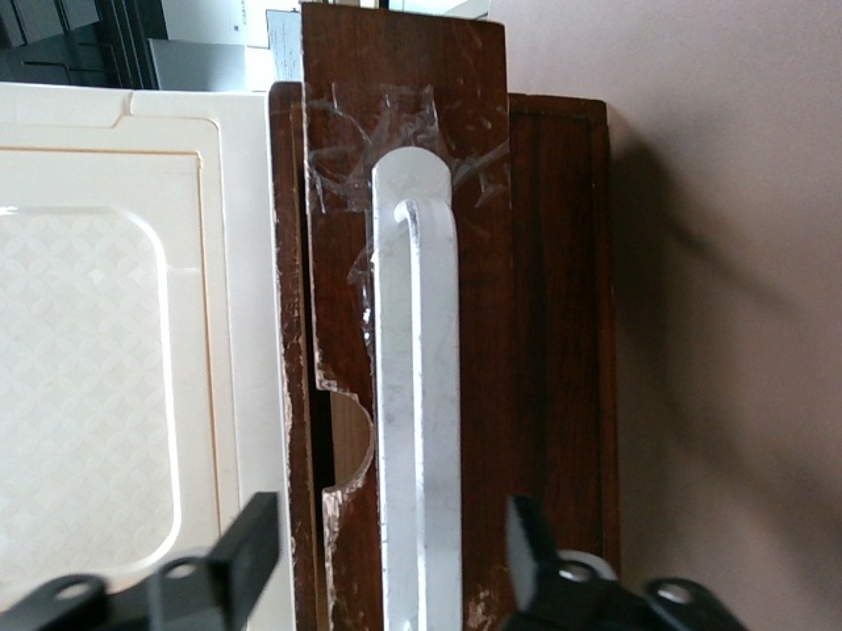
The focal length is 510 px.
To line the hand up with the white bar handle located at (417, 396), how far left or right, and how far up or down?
right by 1.0 centimeters and up by 3.0 centimeters
